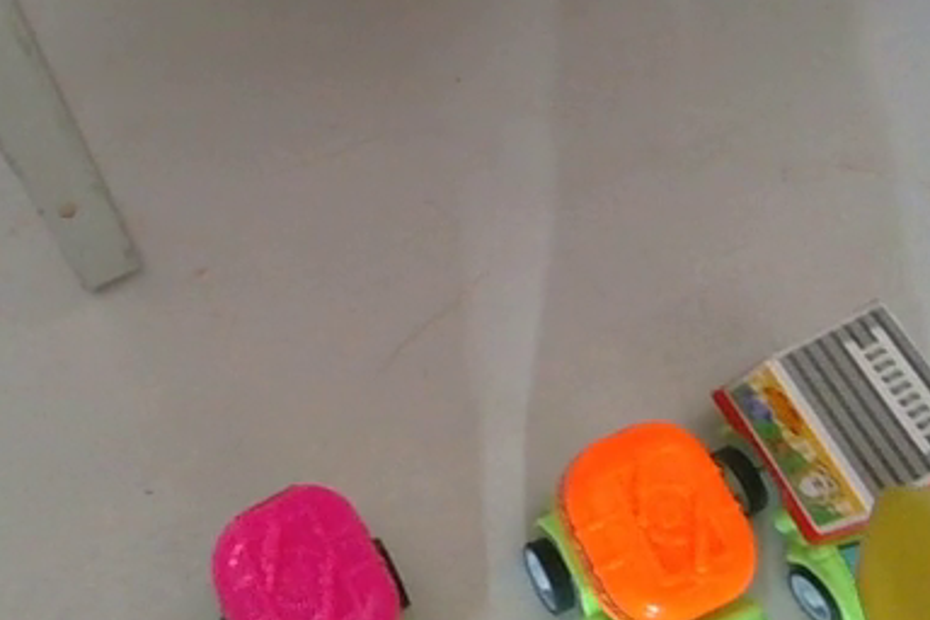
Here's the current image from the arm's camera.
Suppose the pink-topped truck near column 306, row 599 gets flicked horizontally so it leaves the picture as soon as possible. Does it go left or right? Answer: left
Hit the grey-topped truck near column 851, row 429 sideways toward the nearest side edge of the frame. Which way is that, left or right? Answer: right
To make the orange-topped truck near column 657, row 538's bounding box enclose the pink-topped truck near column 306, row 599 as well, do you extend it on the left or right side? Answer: left
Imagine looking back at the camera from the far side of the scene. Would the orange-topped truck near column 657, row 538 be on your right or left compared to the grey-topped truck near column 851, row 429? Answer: right
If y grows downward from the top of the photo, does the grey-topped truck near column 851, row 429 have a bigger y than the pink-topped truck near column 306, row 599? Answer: no
